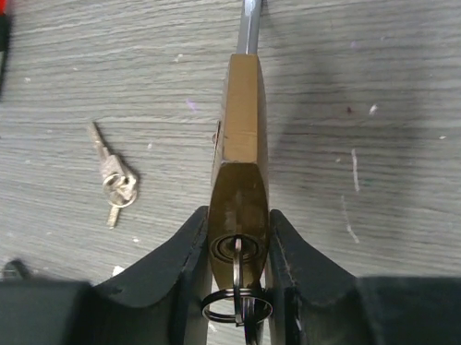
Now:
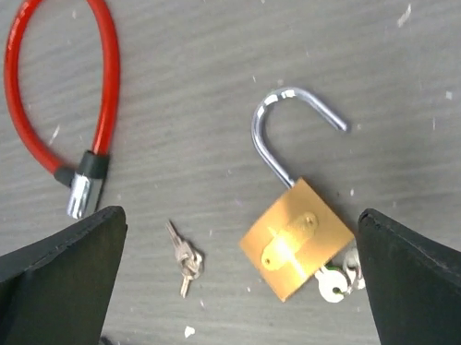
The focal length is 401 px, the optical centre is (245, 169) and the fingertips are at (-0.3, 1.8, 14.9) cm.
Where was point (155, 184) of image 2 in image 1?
[75, 66]
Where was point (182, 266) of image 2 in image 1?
[110, 188]
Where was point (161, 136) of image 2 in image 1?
out of view
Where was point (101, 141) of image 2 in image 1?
out of view
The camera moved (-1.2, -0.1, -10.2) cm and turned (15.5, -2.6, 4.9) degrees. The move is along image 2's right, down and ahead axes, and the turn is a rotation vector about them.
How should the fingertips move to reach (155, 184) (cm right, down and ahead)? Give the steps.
Same point in image 1: (75, 66)
Lens distortion: small
With the camera's turn undone = (75, 66) rotated by (-15.5, 2.6, -4.9) degrees = (97, 191)
Parallax in x = 97 - 155 = -58 px
Pixels from centre = 97 - 245 = -148 px
Depth = (focal length * move right - pixels from centre * move ahead) / parallax = (401 * (-1.2) - (-148) * (-10.2)) / (-58) = (-481.2 - 1509.6) / (-58) = -1990.8 / (-58) = 34.3 cm
Right of the camera = (x - centre x) * depth / focal length = (155 - 245) * 34.3 / 401 = -7.7 cm
Down from the camera = (y - centre y) * depth / focal length = (184 - 169) * 34.3 / 401 = 1.3 cm
From the fingertips = (right, down, depth) - fingertips = (-7.7, 1.3, 34.3) - (-0.3, 1.8, 14.9) = (-7.4, -0.5, 19.4) cm
Between the fingers? no
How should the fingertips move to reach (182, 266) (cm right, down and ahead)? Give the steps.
Same point in image 1: (110, 188)
Lens distortion: small
With the camera's turn undone = (110, 188) rotated by (-15.5, 2.6, -4.9) degrees = (130, 311)
Parallax in x = 130 - 182 = -52 px
Pixels from centre = 130 - 245 = -115 px
Depth = (focal length * move right - pixels from centre * move ahead) / parallax = (401 * (-1.2) - (-115) * (-10.2)) / (-52) = (-481.2 - 1173) / (-52) = -1654.2 / (-52) = 31.8 cm
Right of the camera = (x - centre x) * depth / focal length = (182 - 245) * 31.8 / 401 = -5.0 cm
Down from the camera = (y - centre y) * depth / focal length = (266 - 169) * 31.8 / 401 = 7.7 cm
From the fingertips = (right, down, depth) - fingertips = (-5.0, 7.7, 31.8) - (-0.3, 1.8, 14.9) = (-4.7, 5.9, 16.9) cm
Between the fingers? no
